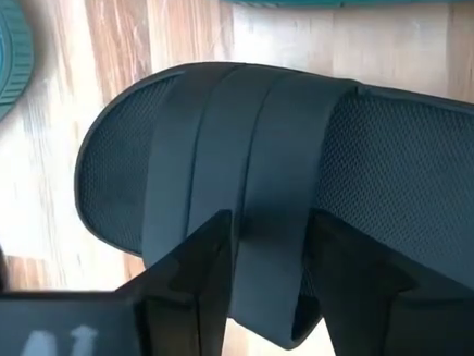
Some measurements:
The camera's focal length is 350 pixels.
Does the ribbed black rubber at 452,175 need moving right or left to be centred horizontally in the frame? Format: JSON

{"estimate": "left"}

Judging by the camera view, is the black slide at 262,142 within 49 mm of the gripper's fingertips, straight-line? Format: JSON

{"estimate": true}

